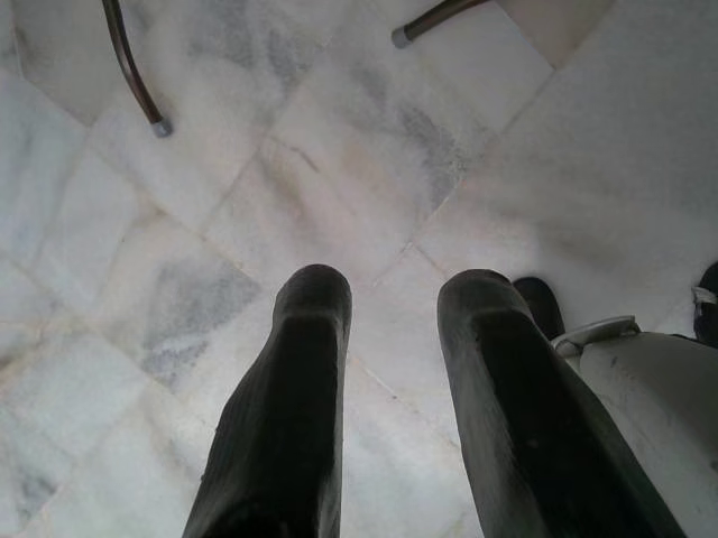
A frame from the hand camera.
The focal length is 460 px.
Q1. which is deeper point <618, 297> or point <183, 151>
a: point <618, 297> b: point <183, 151>
A1. b: point <183, 151>

Q2. Need depth of point <181, 340> from the camera.
a: 66 cm b: 46 cm c: 134 cm d: 94 cm
A2. a: 66 cm

Q3. So how far away from us is point <582, 184> in this picture?
a: 112 cm b: 78 cm c: 54 cm d: 38 cm
A3. c: 54 cm

Q4. What's farther from the viewpoint: point <257, 191> or point <653, 156>?
a: point <653, 156> b: point <257, 191>
A4. b: point <257, 191>

Q5. distance camera point <49, 465>
a: 240 cm b: 39 cm c: 131 cm d: 71 cm
A5. d: 71 cm

